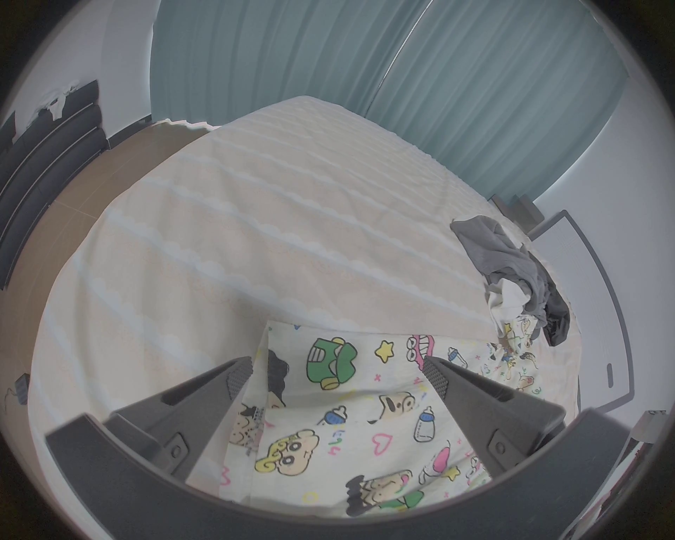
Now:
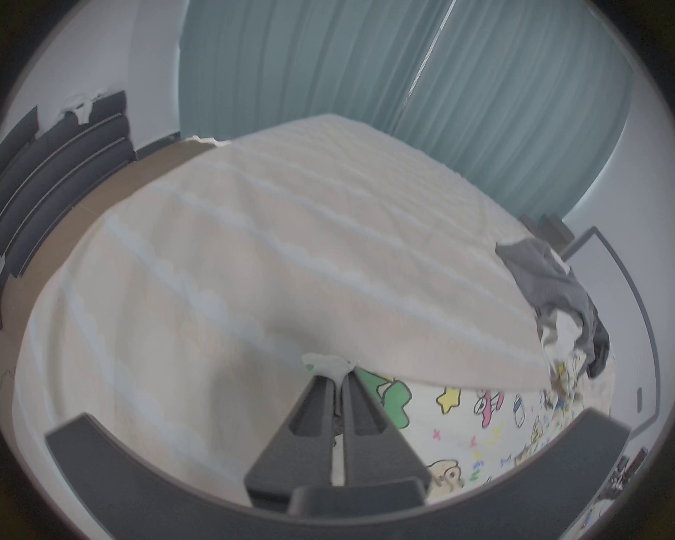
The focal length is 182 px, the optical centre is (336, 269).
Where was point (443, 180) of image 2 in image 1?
[409, 162]
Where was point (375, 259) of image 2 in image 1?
[332, 233]
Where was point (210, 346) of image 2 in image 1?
[215, 297]
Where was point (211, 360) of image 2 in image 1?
[216, 305]
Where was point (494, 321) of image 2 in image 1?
[436, 283]
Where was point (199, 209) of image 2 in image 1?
[193, 200]
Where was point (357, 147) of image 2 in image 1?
[326, 133]
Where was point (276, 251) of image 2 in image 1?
[256, 230]
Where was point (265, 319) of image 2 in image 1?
[251, 276]
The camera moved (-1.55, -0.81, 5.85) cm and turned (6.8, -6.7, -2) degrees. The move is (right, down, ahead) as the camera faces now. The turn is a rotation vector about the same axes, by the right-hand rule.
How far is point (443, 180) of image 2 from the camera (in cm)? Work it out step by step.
Same point in image 1: (409, 162)
Lens distortion: too large to triangulate
Depth by eye ≈ 50.3 cm
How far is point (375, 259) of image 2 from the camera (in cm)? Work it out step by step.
Same point in image 1: (332, 233)
Lens distortion: small
Corrected for the turn = (332, 233) rotated by (-6.8, 6.7, 2) degrees = (354, 255)
Shift in x = 354 - 375 = -21 px
Pixels from centre = 354 - 336 = 18 px
Depth = (focal length * move right - pixels from centre * move ahead) / shift = (182 * (-1.55) - 18 * 5.85) / (-21) = (-282.1 - 105.3) / (-21) = -387.4 / (-21) = 18.4 cm
